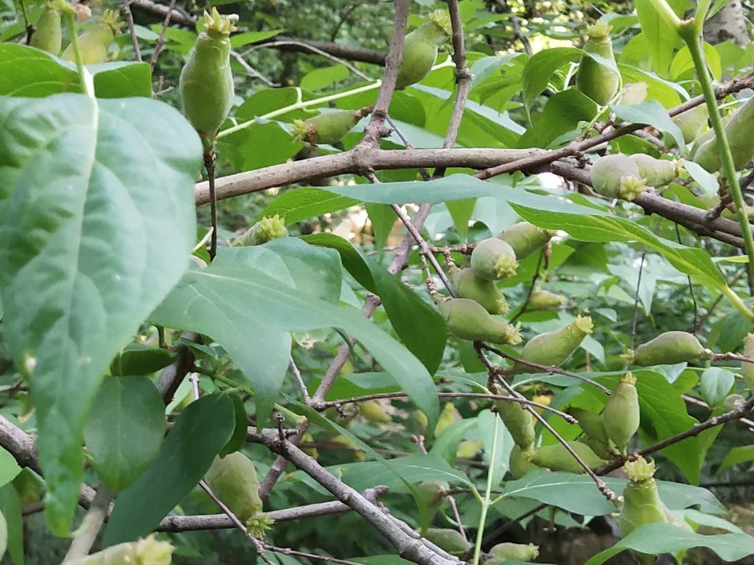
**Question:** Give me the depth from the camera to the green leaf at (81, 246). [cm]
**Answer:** 20.0 centimetres.

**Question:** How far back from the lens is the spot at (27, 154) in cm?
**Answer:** Roughly 21.4 centimetres.

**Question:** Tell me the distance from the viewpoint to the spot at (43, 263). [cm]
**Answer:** Roughly 19.8 centimetres.

